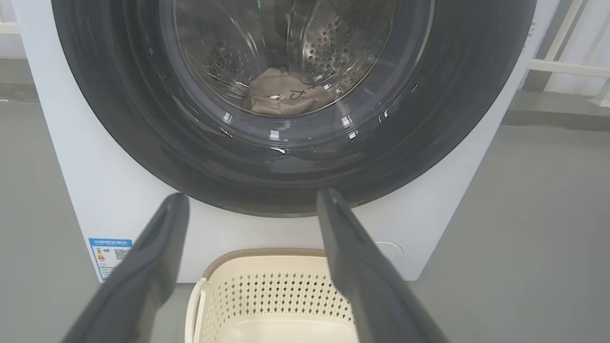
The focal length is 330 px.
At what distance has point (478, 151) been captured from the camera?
51.1 centimetres

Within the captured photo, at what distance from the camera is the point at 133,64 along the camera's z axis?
339 millimetres

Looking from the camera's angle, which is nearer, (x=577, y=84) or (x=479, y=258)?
(x=479, y=258)

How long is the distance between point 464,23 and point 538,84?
1.718 meters

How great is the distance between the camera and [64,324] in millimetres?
505

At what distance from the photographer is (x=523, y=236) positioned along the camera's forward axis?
0.894 metres

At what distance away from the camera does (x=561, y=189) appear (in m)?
1.118

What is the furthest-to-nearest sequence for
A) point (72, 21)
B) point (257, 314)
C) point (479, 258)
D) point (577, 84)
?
point (577, 84) → point (479, 258) → point (257, 314) → point (72, 21)

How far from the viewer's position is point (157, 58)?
1.156 ft

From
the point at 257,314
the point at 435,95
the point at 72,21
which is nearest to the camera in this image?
the point at 72,21

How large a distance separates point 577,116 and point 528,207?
2.851ft

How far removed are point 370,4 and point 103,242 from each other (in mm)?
525

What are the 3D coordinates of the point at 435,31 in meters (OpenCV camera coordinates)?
(0.146, -0.159, 0.385)

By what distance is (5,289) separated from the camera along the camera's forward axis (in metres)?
0.531

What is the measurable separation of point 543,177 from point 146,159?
1.252m

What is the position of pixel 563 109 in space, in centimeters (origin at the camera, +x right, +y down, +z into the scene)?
(114.9, -27.6, 156.7)

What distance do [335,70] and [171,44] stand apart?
0.687 ft

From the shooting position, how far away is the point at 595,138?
1535 millimetres

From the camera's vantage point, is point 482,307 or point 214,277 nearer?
point 214,277

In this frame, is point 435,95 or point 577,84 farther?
point 577,84

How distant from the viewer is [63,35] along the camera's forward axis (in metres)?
0.300

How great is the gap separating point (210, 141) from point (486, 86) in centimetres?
33.7

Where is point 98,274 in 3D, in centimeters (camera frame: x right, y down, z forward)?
(-36.9, 18.6, 54.8)
